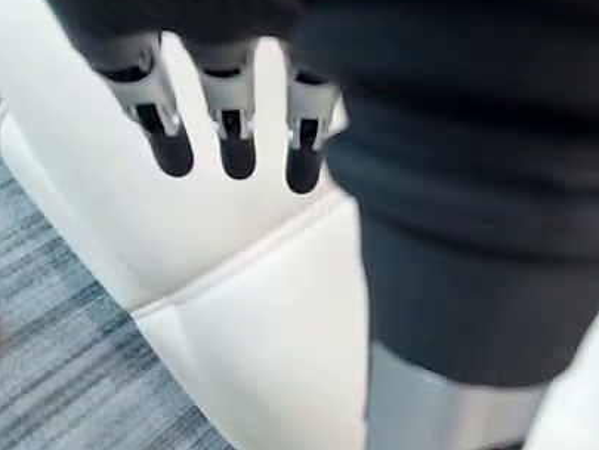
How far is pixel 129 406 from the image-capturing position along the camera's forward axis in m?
0.521

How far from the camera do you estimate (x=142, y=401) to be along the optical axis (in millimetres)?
528

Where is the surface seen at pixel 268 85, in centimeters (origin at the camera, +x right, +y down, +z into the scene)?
(-1.8, -7.5, 25.9)

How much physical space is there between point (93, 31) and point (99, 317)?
523mm

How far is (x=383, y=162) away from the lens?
0.055 metres

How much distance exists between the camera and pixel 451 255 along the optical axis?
5.3 cm

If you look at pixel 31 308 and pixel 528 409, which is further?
pixel 31 308

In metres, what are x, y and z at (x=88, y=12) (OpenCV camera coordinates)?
(-0.034, -0.033, 0.077)

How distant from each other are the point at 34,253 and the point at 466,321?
58.3cm

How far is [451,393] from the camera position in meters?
0.059

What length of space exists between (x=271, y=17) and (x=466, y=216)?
36 millimetres

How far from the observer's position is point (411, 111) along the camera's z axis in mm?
52

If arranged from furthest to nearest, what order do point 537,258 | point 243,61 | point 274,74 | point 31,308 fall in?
point 31,308
point 274,74
point 243,61
point 537,258

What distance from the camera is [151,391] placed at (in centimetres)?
53.5

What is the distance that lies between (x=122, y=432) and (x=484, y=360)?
0.565 metres

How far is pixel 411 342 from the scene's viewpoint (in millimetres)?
59

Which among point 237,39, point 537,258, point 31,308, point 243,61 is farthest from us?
point 31,308

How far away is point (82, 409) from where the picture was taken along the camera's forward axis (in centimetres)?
49.9

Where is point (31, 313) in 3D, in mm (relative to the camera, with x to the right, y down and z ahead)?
(-314, 103, 508)

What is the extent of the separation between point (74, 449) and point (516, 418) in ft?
1.851

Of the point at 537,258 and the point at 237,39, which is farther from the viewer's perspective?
the point at 237,39

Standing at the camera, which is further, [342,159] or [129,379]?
[129,379]
